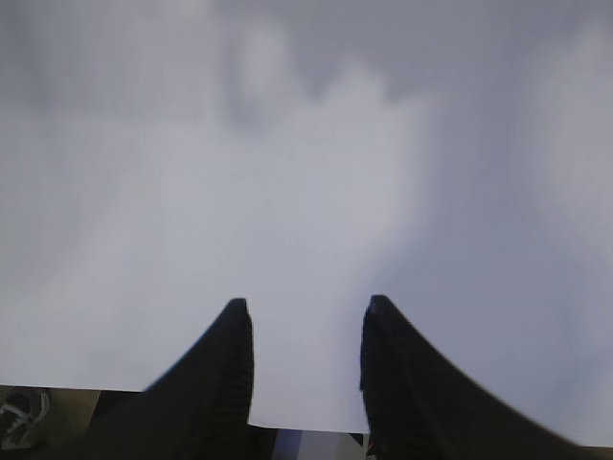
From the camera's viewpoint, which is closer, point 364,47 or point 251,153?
point 364,47

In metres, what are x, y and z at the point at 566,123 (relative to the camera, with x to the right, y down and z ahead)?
(0.115, -0.040, 0.212)

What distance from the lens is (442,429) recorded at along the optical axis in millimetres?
66

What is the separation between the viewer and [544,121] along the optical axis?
213 mm

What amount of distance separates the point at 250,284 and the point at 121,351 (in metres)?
0.106

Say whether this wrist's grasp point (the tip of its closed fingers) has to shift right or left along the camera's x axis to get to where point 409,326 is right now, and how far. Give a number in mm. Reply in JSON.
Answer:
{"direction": "right", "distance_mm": 23}

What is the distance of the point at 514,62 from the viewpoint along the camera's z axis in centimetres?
20.6

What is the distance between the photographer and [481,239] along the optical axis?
0.239 metres

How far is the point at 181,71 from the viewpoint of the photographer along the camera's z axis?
0.232 metres

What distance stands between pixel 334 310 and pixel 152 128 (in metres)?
0.140

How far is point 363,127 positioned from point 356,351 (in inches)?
5.21

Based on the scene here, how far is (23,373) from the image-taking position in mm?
329

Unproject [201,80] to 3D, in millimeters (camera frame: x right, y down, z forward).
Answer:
(-53, -65, 232)

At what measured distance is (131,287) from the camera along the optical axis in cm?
28.6

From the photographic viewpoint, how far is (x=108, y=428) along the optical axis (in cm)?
6.6

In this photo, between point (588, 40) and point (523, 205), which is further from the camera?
point (523, 205)

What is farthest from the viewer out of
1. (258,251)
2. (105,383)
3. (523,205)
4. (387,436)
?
(105,383)

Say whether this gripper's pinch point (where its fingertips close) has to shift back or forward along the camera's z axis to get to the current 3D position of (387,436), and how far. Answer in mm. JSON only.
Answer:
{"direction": "back", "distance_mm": 27}

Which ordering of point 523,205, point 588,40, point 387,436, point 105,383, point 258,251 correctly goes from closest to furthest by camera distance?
point 387,436, point 588,40, point 523,205, point 258,251, point 105,383

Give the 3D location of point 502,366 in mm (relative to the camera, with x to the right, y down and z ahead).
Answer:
(108, 86, 265)

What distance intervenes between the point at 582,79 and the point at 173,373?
205mm

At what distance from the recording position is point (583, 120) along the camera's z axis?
0.211 metres

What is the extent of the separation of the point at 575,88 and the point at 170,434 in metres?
0.213

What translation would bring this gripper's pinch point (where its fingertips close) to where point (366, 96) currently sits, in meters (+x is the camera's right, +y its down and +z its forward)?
(0.028, -0.080, 0.101)

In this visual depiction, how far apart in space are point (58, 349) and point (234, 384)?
27.3 centimetres

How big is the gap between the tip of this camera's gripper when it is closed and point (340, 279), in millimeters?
141
